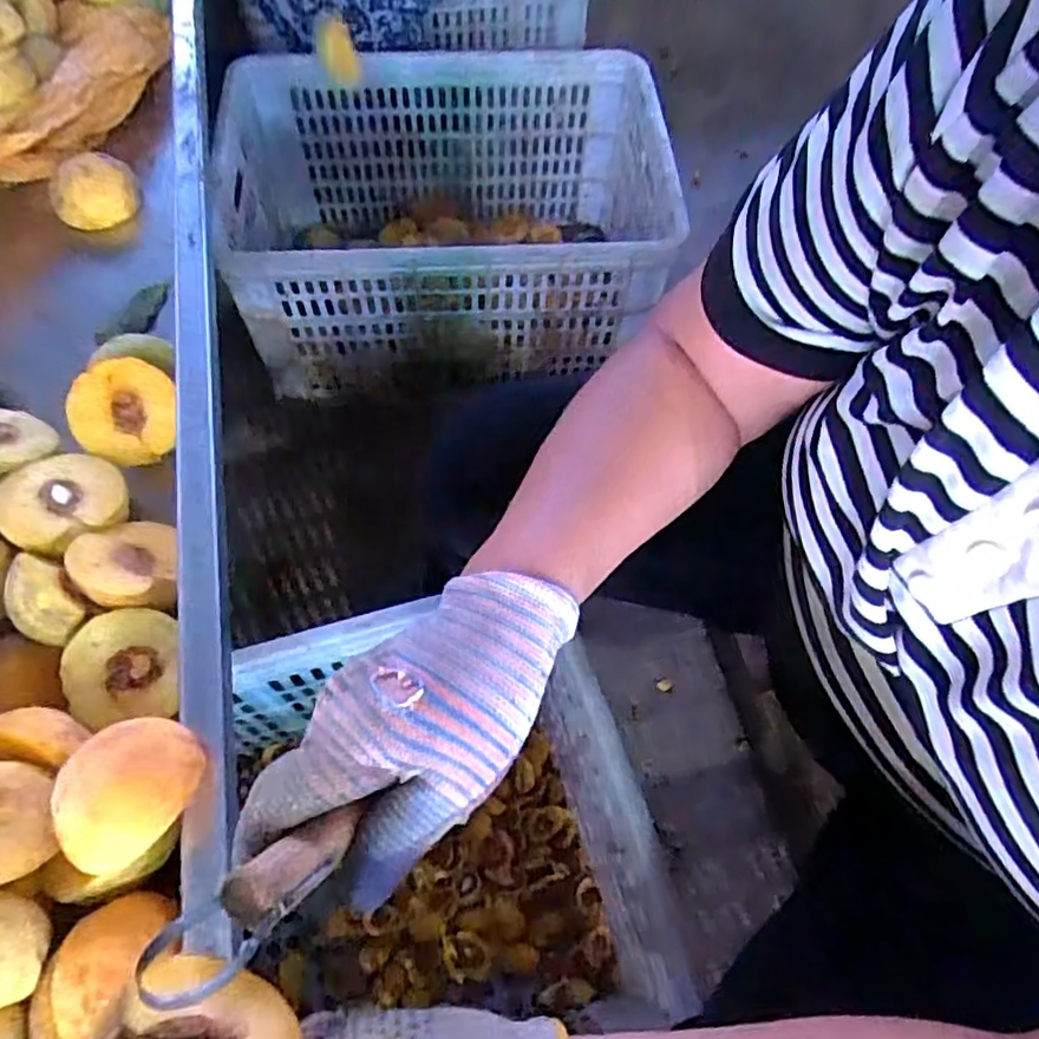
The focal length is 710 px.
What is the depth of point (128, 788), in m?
0.303
